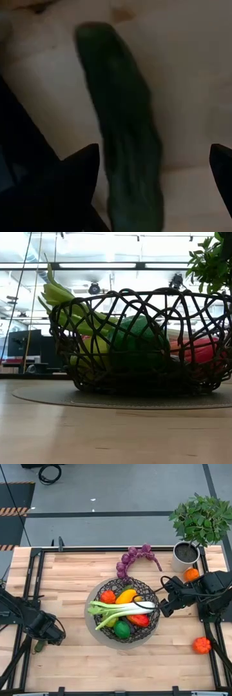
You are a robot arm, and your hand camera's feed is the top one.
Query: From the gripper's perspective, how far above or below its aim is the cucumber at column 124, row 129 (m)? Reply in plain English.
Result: In the end effector frame, the vertical misalignment between the approach axis and the cucumber at column 124, row 129 is 0.014 m up.
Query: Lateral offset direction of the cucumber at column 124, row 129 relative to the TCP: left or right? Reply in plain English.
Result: In the photo, the cucumber at column 124, row 129 is found to the left of the gripper.
